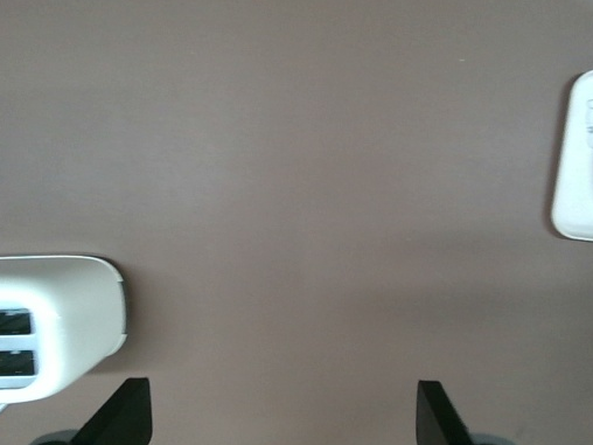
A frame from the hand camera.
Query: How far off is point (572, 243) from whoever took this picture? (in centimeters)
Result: 59.4
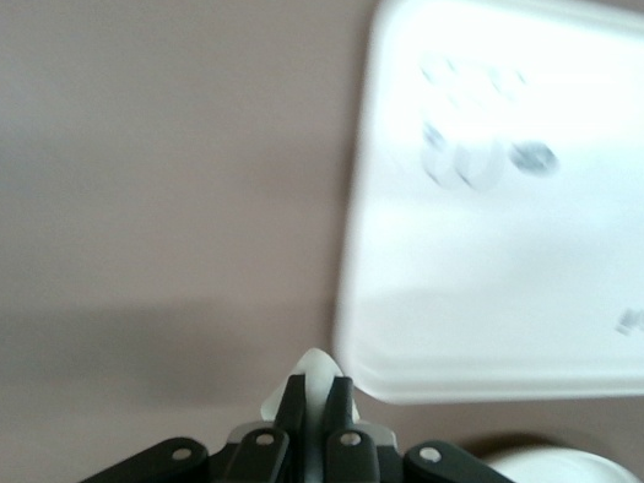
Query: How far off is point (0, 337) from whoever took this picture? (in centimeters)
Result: 22.7
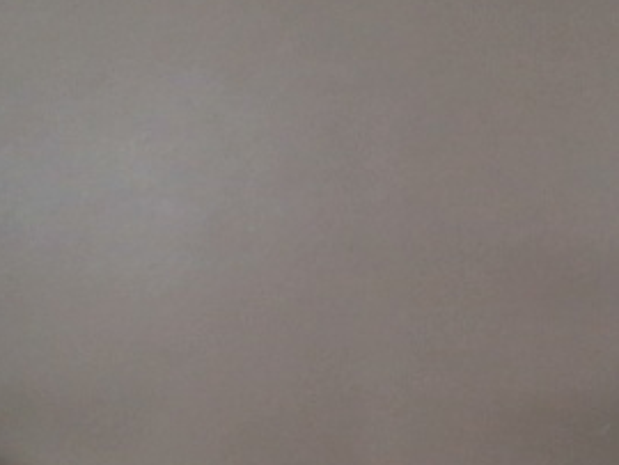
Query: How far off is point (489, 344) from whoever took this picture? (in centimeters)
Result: 50.0
